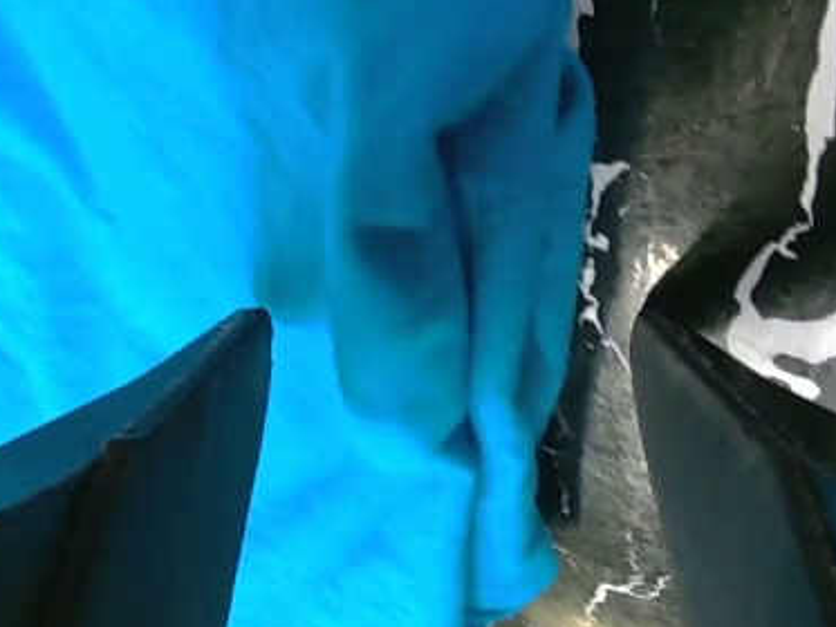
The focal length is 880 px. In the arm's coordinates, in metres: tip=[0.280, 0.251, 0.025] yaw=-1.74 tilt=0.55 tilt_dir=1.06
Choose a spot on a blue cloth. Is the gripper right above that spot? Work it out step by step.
Blue cloth: at (104, 79)
Where the gripper would land: (449, 332)
Error right in the image ≈ -0.056 m
Error up in the image ≈ 0.039 m
Image right, in the arm's axes = (cos(yaw), sin(yaw)) = (cos(-1.74), sin(-1.74)) = (-0.168, -0.986)
Image up, in the arm's axes = (-sin(yaw), cos(yaw)) = (0.986, -0.168)
Move = error right × image right + error up × image up = -0.056 × (-0.168, -0.986) + 0.039 × (0.986, -0.168) = (0.048, 0.049) m
New position = tip + move = (0.280, 0.251) + (0.048, 0.049) = (0.328, 0.300) m
Distance to move = √(0.048² + 0.049²) = 0.069 m
Lined up (within 0.02 m)? 0.069 ≥ 0.02, so no
